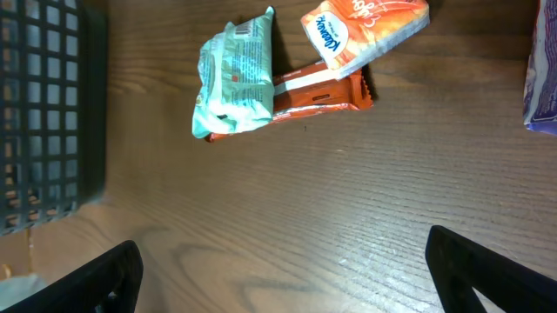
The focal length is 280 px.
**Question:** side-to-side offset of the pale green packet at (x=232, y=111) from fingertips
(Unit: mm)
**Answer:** 36 millimeters to the left.

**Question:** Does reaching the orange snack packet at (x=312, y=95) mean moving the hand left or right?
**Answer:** Right.

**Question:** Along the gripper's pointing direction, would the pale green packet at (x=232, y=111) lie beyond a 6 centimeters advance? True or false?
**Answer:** True.

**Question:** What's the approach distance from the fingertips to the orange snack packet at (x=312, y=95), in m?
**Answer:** 0.155 meters.

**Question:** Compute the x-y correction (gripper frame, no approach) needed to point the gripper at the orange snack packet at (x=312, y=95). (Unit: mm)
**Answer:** 28 millimeters to the right; 21 millimeters up.

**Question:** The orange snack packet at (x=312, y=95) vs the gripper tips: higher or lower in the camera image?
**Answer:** Higher.

